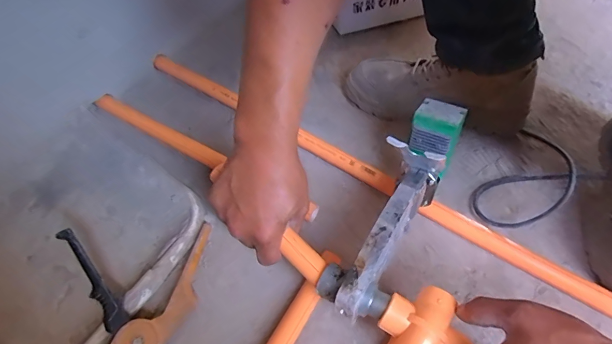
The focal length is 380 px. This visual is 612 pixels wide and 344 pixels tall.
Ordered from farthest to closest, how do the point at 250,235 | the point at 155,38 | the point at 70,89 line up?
the point at 155,38 → the point at 70,89 → the point at 250,235

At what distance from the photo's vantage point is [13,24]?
456 mm

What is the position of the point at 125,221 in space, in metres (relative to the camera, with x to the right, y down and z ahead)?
(-0.251, 0.069, 0.528)

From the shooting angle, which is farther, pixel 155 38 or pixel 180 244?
pixel 155 38

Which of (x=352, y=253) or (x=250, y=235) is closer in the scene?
(x=250, y=235)

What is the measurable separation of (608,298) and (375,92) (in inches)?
15.55

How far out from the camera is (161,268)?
0.464 meters

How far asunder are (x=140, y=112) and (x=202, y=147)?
14.0cm

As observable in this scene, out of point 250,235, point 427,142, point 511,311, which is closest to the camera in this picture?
point 511,311

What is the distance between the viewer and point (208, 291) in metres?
0.461

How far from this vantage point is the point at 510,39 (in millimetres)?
477

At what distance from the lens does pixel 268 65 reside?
33.4 cm

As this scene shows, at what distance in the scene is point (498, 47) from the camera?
0.481m

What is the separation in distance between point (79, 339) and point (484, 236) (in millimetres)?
509

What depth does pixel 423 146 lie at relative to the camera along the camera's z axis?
0.447 metres

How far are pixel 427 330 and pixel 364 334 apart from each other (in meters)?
0.130

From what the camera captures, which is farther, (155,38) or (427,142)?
(155,38)

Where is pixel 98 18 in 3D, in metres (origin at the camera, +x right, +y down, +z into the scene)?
(-0.301, -0.222, 0.550)

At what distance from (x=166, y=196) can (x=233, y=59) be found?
32.9cm

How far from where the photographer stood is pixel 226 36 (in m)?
0.763

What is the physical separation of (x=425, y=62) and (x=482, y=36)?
0.117 m

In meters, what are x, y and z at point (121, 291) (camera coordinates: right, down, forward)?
(-0.227, 0.148, 0.469)

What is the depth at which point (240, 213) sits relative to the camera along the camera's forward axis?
1.188 ft
